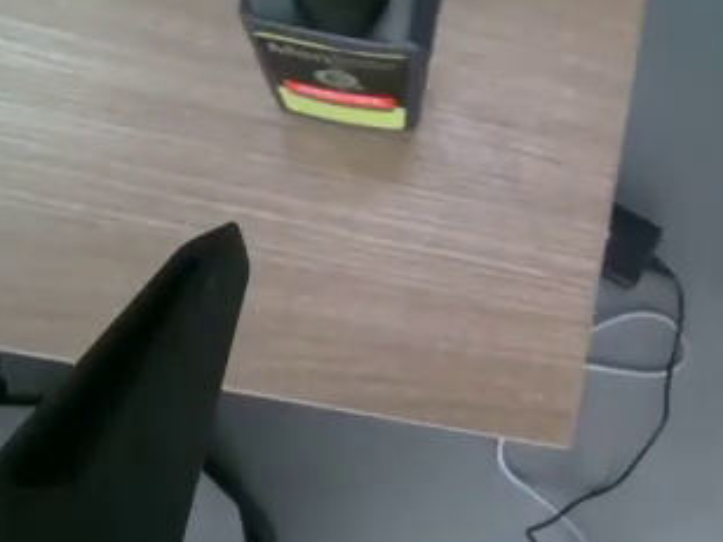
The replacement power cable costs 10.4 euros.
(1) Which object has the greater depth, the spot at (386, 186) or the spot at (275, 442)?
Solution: The spot at (275, 442).
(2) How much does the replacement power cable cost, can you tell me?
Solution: 10.4 euros
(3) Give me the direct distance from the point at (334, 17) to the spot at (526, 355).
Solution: ~0.169 m.
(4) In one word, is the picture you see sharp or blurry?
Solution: Blurry
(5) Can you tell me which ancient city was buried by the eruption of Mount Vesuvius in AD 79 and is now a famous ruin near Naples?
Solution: The city was Pompeii.
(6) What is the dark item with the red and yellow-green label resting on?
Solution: On the table
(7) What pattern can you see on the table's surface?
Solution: The table has a streaky wood-grain pattern.
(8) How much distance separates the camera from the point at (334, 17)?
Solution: ~0.238 m.
